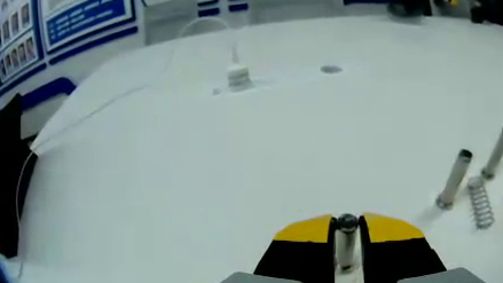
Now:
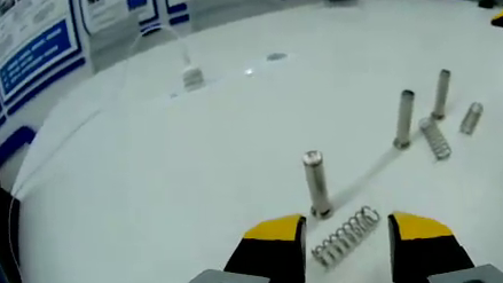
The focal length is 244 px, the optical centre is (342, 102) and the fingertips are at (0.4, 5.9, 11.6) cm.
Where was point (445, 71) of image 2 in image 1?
out of view
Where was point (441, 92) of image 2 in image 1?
[498, 151]
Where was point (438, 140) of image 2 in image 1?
[483, 204]
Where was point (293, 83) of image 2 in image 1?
[344, 103]
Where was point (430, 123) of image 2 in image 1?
[479, 182]
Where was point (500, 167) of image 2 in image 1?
out of view
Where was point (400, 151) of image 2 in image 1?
[441, 211]
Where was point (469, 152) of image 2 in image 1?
out of view
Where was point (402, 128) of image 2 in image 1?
[450, 188]
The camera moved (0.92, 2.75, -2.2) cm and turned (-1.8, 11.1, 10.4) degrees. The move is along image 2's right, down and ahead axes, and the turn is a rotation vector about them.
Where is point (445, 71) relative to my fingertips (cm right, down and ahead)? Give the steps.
In image 1: out of view, so can't triangulate
Estimated depth ≈ 23.7 cm
Right of the camera ≈ 10.7 cm
Down from the camera ≈ -3.2 cm
Offset = (right, down, depth) − fingertips = (10.7, -3.2, 23.7) − (0.4, 5.9, 11.6) = (10.3, -9.1, 12.1) cm
Is that point where the fingertips would close? no
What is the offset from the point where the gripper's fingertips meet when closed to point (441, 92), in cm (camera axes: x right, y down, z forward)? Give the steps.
In image 1: (498, 151)
Lens distortion: too large to triangulate
Estimated depth ≈ 24.7 cm
Right of the camera ≈ 10.7 cm
Down from the camera ≈ -1.1 cm
Offset = (right, down, depth) − fingertips = (10.7, -1.1, 24.7) − (0.4, 5.9, 11.6) = (10.3, -7.0, 13.1) cm
Is that point where the fingertips would close? no
